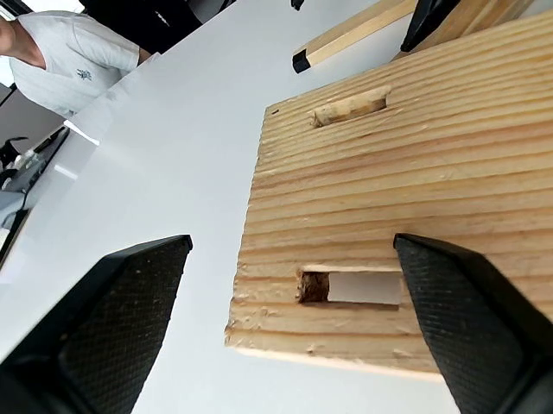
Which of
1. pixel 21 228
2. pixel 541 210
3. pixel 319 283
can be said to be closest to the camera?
pixel 541 210

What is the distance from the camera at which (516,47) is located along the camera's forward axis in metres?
0.118

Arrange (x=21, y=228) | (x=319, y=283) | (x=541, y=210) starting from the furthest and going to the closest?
(x=21, y=228) → (x=319, y=283) → (x=541, y=210)

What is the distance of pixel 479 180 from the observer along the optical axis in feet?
0.326

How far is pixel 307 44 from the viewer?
248 millimetres

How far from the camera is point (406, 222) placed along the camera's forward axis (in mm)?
104

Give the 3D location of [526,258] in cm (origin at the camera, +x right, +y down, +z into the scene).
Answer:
(7.7, 1.1, 8.3)

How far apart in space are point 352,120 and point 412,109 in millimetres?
29

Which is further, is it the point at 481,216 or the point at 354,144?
the point at 354,144

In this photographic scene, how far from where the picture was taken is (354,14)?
0.825 ft

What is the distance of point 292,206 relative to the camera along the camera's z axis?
0.436 feet

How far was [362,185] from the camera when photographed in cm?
12.0

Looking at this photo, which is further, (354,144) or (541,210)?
(354,144)

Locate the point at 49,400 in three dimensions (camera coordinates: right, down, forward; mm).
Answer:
(-41, 31, 45)

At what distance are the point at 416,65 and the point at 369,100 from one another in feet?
0.090

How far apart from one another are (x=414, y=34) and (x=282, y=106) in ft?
0.276

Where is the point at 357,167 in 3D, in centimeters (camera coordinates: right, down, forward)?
(3.5, -2.7, 12.6)

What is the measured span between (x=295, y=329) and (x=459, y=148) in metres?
0.099

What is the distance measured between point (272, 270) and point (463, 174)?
0.288 ft

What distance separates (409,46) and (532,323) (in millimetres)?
157

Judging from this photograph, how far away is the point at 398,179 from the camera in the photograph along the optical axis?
11.3 cm

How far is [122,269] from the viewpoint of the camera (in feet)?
0.207

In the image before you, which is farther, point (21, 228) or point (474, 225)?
point (21, 228)
